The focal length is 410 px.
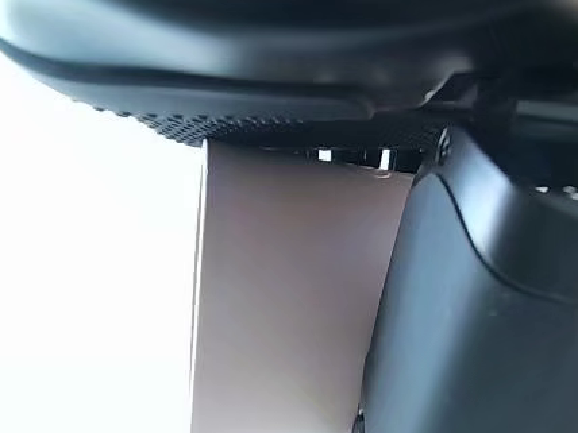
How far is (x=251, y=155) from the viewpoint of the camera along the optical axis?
0.286ft

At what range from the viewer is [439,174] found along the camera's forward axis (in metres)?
0.06

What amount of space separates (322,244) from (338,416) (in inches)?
1.45

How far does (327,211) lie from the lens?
0.09 metres

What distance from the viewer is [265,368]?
0.08 meters

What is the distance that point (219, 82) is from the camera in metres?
0.06

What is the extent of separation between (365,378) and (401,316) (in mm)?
23

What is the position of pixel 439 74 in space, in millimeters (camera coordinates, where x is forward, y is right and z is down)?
(53, 20, -19)

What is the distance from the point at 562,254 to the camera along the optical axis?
1.90 inches

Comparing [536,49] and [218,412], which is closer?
[536,49]

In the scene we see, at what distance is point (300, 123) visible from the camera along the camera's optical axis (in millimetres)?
73

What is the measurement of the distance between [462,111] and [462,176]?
15mm

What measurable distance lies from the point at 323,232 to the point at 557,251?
4.4cm

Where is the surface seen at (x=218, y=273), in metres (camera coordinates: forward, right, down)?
(0.080, -0.013, 0.011)

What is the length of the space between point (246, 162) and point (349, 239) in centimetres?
2.7

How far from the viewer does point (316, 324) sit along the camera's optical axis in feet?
0.27

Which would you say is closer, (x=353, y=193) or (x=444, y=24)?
(x=444, y=24)

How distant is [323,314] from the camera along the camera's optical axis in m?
0.08

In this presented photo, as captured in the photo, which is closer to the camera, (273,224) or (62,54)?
(62,54)

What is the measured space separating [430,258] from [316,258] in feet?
0.09

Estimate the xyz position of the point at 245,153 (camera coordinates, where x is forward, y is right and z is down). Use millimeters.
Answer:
(87, -9, -13)
